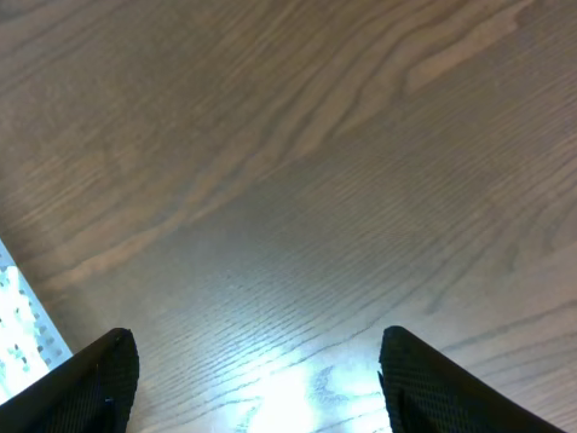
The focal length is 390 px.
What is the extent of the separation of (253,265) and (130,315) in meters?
0.13

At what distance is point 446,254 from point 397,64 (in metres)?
0.17

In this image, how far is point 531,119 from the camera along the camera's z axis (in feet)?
1.13

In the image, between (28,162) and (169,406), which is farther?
(169,406)

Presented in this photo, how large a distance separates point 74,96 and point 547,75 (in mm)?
408

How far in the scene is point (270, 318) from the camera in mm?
366

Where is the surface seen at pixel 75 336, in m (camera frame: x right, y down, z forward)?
(-0.211, 0.119, 0.369)

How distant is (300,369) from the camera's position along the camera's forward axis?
371 mm

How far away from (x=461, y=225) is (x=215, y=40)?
26.8cm

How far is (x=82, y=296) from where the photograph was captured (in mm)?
365

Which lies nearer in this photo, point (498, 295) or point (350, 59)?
point (350, 59)

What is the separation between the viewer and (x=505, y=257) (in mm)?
357

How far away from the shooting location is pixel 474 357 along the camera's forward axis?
36.8cm

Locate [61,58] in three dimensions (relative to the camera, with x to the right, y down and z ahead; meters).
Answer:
(-0.208, -0.145, 0.339)

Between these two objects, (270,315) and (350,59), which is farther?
(270,315)

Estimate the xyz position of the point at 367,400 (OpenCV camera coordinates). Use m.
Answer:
(0.072, 0.172, 0.374)

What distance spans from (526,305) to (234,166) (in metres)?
0.28

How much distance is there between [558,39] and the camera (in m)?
0.34

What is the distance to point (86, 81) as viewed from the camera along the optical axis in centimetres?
34.1

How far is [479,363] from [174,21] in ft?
1.34

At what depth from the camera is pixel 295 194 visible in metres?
0.35
